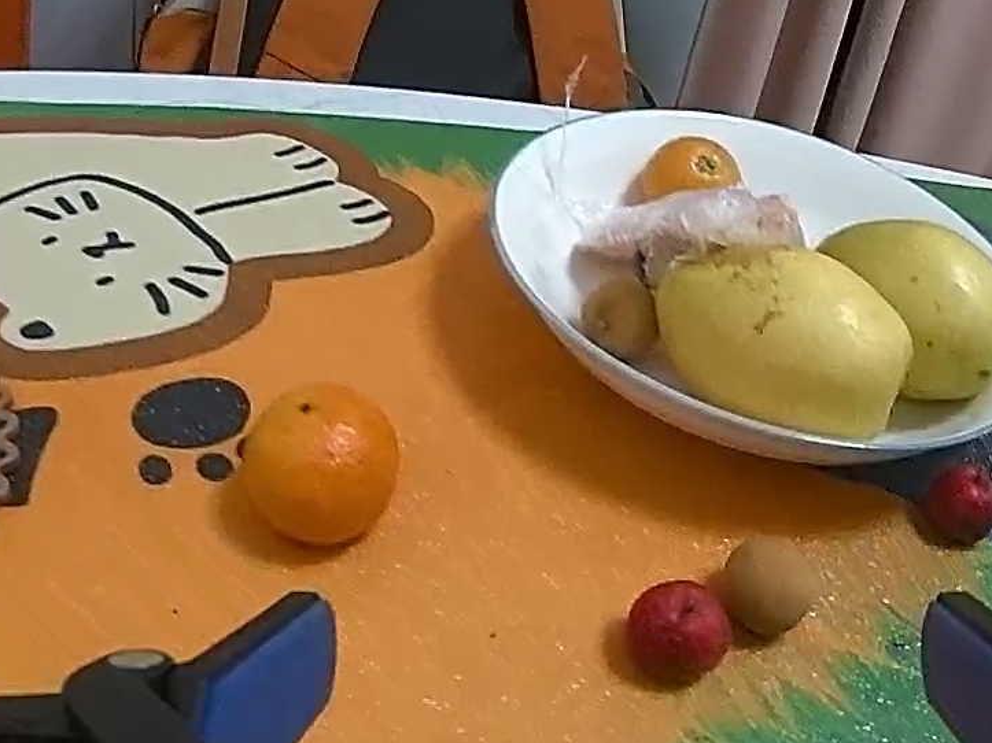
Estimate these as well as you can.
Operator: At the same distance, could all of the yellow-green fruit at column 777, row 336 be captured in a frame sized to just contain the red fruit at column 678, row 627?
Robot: no
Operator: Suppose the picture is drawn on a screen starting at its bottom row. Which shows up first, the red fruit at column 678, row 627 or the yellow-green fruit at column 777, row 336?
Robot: the red fruit
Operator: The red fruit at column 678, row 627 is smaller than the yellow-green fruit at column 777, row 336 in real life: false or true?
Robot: true
